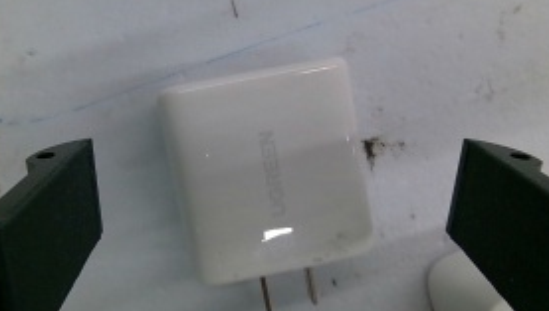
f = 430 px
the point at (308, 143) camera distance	103 millimeters.
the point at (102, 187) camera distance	123 millimeters.
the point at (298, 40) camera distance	127 millimeters.
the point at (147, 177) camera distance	124 millimeters.
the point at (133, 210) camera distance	125 millimeters.
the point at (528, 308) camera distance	82 millimeters.
